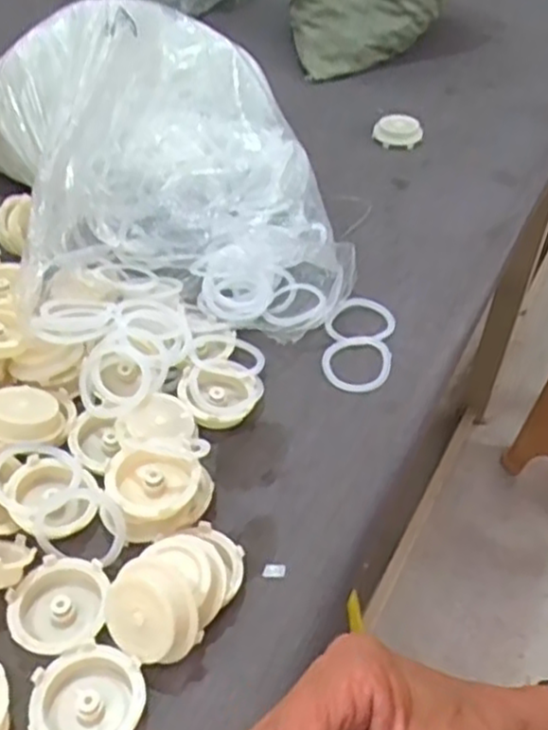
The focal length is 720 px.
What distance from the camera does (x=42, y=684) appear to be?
379mm

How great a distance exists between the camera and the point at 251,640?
418 mm

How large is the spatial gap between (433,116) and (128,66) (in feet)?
1.368

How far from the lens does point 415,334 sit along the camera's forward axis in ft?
2.041

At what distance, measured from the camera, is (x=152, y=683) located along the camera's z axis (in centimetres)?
39.6

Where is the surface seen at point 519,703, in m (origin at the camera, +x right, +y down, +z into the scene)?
(0.097, 0.134, 0.287)

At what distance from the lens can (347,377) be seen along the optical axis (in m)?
0.575

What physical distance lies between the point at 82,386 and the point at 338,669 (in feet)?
1.057

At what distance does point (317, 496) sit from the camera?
0.502m

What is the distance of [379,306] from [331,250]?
0.069 m

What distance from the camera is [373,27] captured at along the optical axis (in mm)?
1054

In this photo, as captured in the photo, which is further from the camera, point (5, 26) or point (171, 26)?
point (5, 26)

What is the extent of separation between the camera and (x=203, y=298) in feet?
2.044

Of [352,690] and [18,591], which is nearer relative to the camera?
[352,690]

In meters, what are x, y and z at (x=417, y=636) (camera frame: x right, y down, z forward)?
(0.228, 0.432, 1.149)

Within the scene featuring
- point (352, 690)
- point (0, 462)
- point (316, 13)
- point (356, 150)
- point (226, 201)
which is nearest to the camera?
point (352, 690)

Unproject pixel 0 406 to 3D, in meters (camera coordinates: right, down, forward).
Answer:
(-0.191, 0.029, 0.497)

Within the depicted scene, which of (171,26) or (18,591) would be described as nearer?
(18,591)

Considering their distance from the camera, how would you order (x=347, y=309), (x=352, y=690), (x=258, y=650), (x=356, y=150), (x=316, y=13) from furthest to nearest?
1. (x=316, y=13)
2. (x=356, y=150)
3. (x=347, y=309)
4. (x=258, y=650)
5. (x=352, y=690)

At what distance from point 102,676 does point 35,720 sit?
0.039 metres

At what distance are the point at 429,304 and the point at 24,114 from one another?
43.1 centimetres

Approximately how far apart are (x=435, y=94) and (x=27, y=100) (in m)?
0.553

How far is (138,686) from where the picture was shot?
0.384m
